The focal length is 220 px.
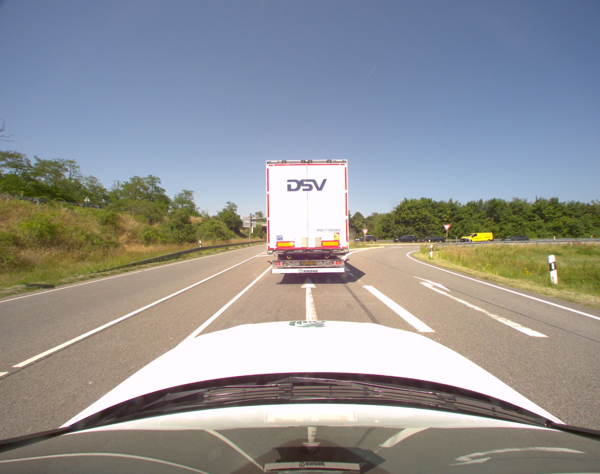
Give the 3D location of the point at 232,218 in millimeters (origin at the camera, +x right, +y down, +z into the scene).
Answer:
(-22461, -5228, 70610)

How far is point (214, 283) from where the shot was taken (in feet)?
24.9

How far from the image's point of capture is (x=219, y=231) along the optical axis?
35297 millimetres

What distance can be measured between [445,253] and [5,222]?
29692mm

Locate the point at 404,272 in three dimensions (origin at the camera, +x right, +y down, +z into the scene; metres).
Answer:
(4.19, 1.51, 9.39)

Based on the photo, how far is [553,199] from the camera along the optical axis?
5414cm

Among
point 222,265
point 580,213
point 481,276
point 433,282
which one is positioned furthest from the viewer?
point 580,213

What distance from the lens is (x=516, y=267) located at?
9.71 metres

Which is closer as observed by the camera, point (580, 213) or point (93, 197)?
point (93, 197)

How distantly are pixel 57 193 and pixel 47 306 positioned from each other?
113ft

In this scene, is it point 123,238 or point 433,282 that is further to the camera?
point 123,238

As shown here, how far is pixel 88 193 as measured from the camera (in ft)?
126

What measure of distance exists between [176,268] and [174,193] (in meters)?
74.1

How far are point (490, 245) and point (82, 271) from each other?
39900 mm

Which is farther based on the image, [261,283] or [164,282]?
[164,282]

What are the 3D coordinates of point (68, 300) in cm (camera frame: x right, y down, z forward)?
(-605, 165, 576)

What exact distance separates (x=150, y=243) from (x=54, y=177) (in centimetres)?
2022

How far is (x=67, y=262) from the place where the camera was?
12.6 metres

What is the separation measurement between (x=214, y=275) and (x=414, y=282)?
298 inches

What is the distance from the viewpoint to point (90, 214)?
2093 centimetres

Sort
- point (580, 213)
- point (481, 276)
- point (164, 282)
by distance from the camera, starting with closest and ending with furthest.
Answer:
point (164, 282) → point (481, 276) → point (580, 213)

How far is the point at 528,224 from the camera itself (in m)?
49.9

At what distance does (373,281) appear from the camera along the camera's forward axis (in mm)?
7525
